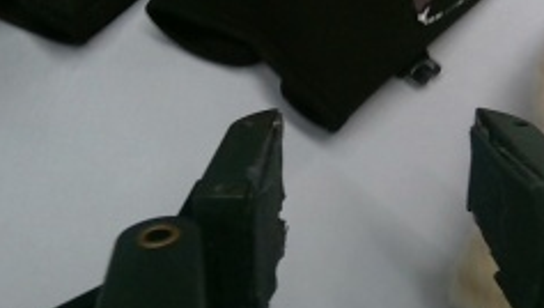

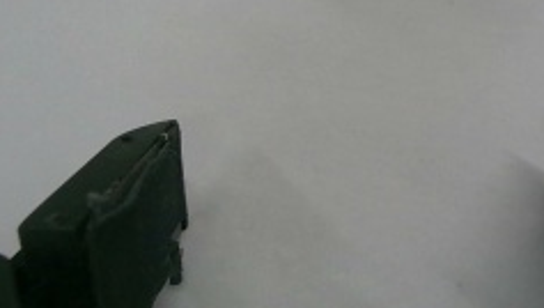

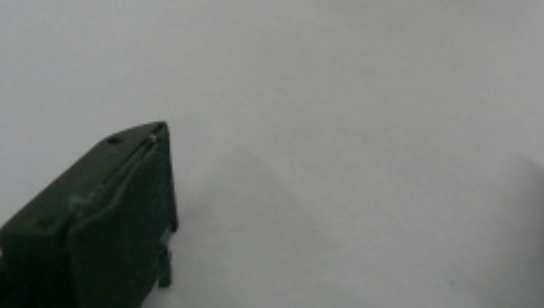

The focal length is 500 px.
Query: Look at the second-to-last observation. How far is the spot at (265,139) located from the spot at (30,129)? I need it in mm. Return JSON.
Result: {"answer_mm": 55}
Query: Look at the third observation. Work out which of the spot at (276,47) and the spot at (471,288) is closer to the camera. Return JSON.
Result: {"answer": "spot at (471,288)"}
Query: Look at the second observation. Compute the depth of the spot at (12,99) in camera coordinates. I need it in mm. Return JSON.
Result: {"answer_mm": 129}
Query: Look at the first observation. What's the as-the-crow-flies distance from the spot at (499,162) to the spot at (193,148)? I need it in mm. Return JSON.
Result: {"answer_mm": 107}
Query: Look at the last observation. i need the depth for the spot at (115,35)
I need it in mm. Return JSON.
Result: {"answer_mm": 132}
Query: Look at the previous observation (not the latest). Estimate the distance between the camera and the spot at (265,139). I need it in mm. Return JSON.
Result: {"answer_mm": 117}
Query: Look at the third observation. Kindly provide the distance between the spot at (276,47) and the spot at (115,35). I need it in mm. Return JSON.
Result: {"answer_mm": 42}
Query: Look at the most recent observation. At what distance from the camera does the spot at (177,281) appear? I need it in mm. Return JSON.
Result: {"answer_mm": 106}
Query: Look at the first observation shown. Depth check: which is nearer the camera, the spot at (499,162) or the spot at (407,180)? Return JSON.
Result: {"answer": "spot at (499,162)"}
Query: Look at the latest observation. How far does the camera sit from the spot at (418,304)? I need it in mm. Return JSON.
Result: {"answer_mm": 98}
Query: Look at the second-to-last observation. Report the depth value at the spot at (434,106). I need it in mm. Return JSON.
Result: {"answer_mm": 116}
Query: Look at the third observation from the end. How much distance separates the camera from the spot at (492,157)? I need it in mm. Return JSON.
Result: {"answer_mm": 84}
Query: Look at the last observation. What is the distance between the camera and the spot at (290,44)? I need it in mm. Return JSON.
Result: {"answer_mm": 125}
